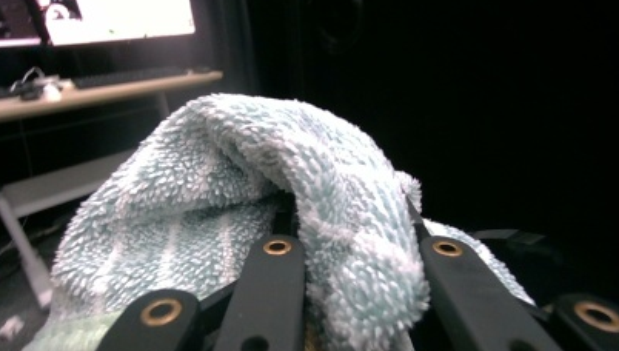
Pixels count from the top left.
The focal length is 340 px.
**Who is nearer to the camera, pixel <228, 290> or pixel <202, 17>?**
Pixel <228, 290>

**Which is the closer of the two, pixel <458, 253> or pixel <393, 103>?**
Pixel <458, 253>

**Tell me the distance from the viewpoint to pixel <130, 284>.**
9 centimetres

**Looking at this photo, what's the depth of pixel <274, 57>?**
132 centimetres

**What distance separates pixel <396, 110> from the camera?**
123 centimetres

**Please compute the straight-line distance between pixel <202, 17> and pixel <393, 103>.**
106 centimetres

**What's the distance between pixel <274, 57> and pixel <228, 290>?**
135 centimetres

